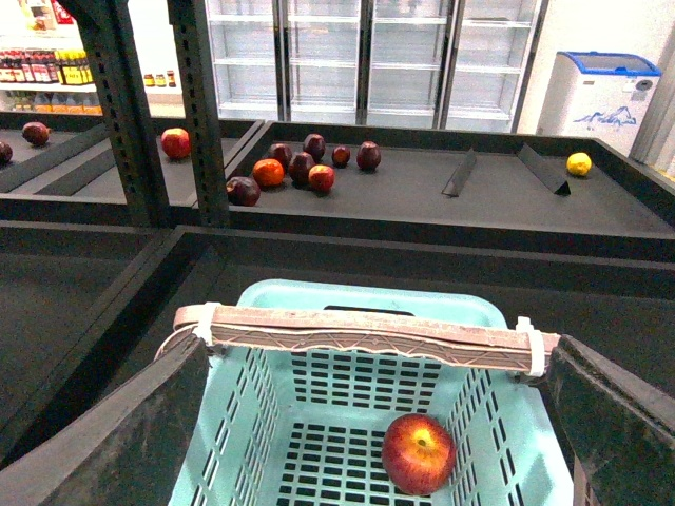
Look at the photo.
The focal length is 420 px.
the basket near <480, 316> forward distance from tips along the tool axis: 28 centimetres
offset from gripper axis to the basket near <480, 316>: right 14 centimetres, down 21 centimetres
